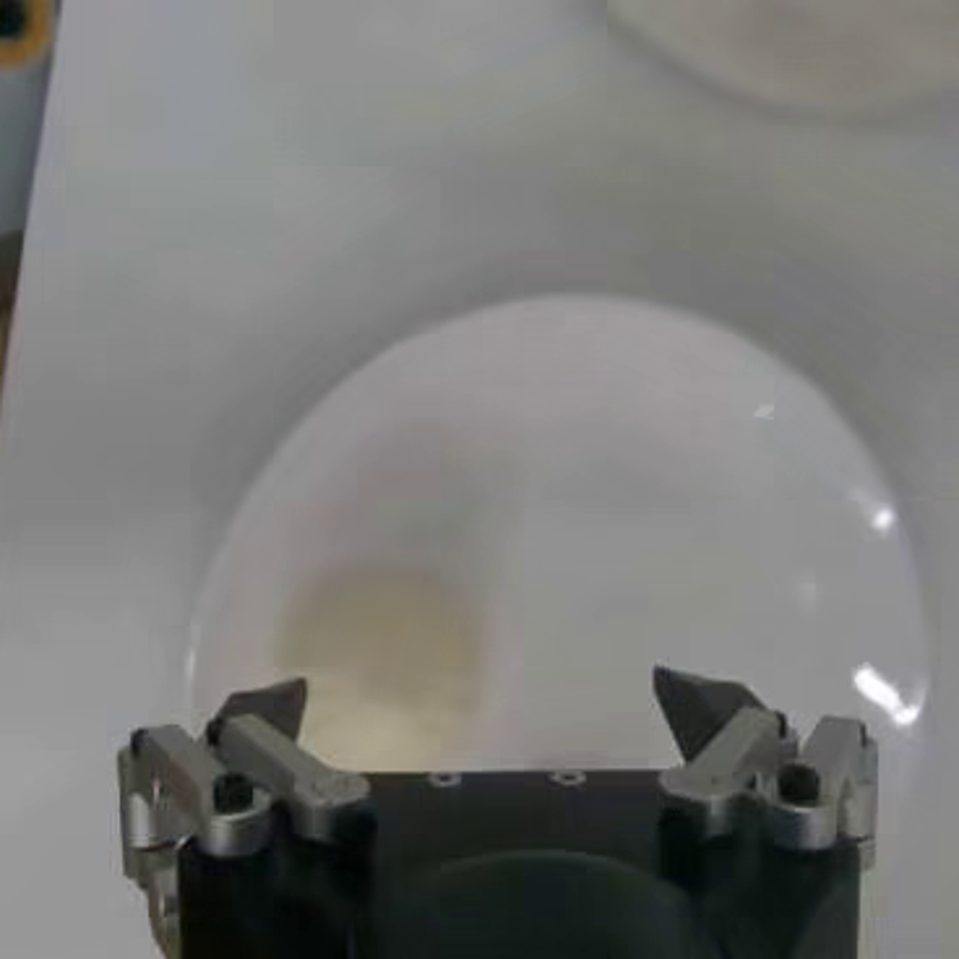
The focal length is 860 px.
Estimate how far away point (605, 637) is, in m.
0.369
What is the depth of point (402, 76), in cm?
34.2
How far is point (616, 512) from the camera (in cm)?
36.5
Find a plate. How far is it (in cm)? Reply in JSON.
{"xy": [650, 499], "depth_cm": 36.6}
